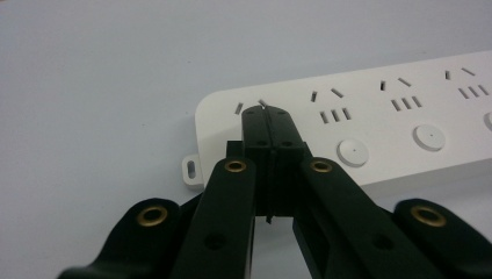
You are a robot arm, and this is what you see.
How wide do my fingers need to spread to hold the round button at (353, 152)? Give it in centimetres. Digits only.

1.5

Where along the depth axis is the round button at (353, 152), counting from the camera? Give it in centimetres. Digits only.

12.2

